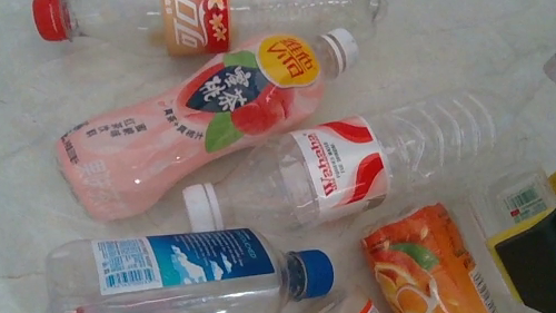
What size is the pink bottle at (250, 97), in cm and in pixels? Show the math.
True size: about 20.5 cm
Edges: (72, 187), (356, 45)
Apparent size = sqrt((356 - 72)^2 + (187 - 45)^2) = 318 px
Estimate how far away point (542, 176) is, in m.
0.273
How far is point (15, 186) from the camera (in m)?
0.290
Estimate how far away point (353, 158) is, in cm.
26.2
